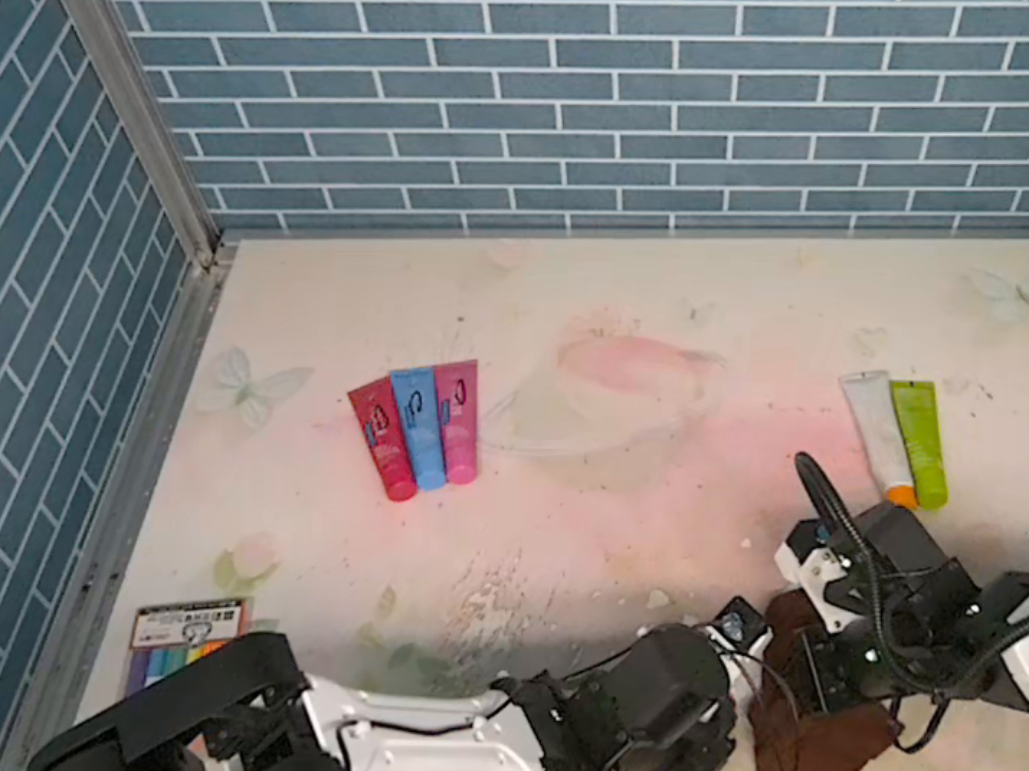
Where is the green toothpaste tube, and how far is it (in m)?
(918, 403), 1.078 m
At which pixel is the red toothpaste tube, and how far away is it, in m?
(376, 409), 1.061 m
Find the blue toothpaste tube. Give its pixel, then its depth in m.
(415, 387), 1.080 m
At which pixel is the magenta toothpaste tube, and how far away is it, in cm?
(456, 384), 108.1 cm
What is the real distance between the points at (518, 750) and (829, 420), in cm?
55.1
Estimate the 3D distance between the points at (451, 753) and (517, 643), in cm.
37.0
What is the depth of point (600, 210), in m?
1.253
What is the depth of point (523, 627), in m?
0.931
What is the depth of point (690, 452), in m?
1.058
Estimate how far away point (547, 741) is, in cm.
63.0
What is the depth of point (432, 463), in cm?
100.7
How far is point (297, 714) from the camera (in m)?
0.493
